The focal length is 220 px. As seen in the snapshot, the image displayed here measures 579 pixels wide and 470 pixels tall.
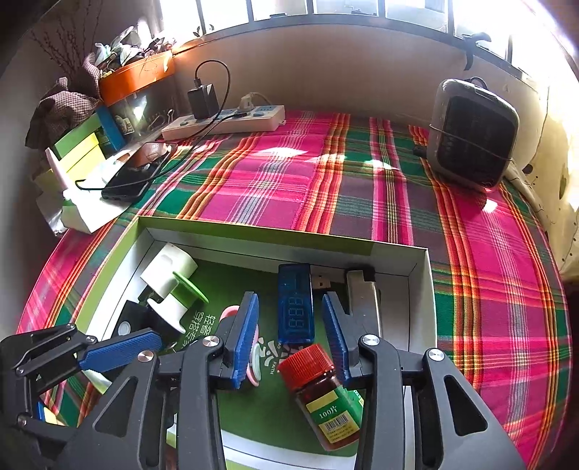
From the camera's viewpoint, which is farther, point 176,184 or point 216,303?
point 176,184

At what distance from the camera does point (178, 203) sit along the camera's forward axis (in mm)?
235

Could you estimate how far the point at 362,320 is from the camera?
127mm

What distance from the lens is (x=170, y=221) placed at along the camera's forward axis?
0.170 metres

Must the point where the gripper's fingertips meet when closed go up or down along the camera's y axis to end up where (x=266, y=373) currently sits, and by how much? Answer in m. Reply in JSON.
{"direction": "down", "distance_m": 0.045}

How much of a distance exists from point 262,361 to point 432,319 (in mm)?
105

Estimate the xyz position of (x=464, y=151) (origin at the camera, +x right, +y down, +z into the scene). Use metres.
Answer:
(0.212, -0.110, 0.188)

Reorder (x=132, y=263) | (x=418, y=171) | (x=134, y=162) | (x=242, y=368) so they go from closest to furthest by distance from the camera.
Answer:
(x=242, y=368) → (x=132, y=263) → (x=418, y=171) → (x=134, y=162)

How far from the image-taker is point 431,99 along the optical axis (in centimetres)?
30.0

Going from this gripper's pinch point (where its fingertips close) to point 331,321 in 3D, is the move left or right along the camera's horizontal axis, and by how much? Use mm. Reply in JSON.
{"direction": "right", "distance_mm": 18}

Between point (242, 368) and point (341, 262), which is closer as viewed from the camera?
point (242, 368)

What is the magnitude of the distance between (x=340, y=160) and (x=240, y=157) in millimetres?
132

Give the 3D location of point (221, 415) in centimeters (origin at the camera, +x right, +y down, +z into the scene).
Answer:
(-4.2, 10.8, 10.3)

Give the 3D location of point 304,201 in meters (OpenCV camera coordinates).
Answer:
(0.016, -0.040, 0.217)

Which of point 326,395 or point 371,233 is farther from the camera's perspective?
point 371,233

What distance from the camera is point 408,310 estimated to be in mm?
136

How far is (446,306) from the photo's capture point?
0.442 feet

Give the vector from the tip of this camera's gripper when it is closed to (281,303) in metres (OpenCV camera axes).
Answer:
(-0.005, 0.001, 0.006)

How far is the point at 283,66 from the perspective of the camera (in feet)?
1.205

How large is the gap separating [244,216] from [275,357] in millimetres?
133

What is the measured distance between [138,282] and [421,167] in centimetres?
35.7

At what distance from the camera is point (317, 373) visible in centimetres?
9.4

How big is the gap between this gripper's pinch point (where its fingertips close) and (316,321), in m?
0.026

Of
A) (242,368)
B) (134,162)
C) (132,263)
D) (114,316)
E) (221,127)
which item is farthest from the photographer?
(221,127)

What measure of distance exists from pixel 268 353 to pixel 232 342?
0.203ft

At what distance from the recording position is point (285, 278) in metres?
0.145

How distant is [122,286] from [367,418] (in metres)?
0.211
